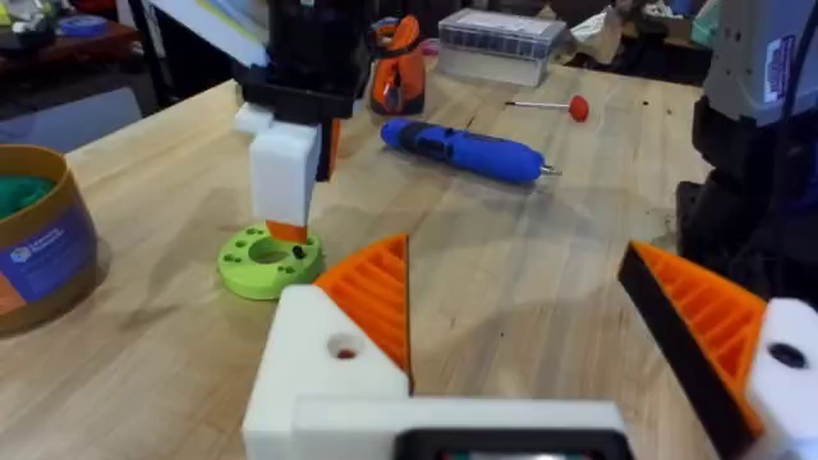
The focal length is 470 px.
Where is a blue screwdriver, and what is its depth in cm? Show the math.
Location: (467, 146)
Edge pixels: (459, 169), (468, 132)
Apparent span = √((468 - 459)² + (169 - 132)²) = 38 px
Real span ≈ 4.5 cm
Depth = focal length · real span / apparent span = 470 · 4.5 / 38 = 55.7 cm
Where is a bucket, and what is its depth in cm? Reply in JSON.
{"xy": [37, 243], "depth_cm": 32.9}
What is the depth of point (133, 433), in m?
0.29
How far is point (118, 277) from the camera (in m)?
0.41
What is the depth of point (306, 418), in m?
0.10
